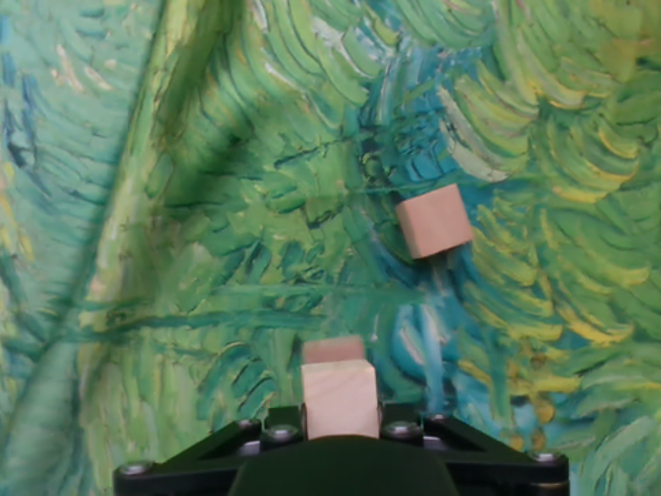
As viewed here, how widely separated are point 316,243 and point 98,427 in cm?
15.1

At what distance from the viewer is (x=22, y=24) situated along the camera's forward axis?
0.34 meters

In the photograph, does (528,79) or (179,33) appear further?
(528,79)

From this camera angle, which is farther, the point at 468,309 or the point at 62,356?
the point at 468,309

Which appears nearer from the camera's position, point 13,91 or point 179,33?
point 179,33

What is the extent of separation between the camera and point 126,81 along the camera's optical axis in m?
0.34

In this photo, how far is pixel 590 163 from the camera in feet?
1.13

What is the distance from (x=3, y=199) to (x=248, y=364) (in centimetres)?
15.8

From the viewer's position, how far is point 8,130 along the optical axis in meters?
0.34

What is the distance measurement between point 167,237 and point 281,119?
0.09 metres

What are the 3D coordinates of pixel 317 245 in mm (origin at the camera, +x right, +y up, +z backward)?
(-7, 1, -342)

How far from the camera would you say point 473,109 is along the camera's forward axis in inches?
13.62

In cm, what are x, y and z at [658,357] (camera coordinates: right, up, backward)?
(18.2, -6.1, -34.1)

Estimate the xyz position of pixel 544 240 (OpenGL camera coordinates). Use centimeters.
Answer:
(11.9, 0.4, -34.3)

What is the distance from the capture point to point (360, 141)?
34.4 cm

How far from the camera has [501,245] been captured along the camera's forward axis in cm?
34.3

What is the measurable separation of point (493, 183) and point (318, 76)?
0.11 m

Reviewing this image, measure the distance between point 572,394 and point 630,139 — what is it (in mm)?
146

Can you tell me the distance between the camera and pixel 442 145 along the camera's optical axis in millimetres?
345

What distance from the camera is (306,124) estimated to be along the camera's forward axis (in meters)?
0.34

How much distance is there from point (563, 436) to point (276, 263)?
0.18 metres
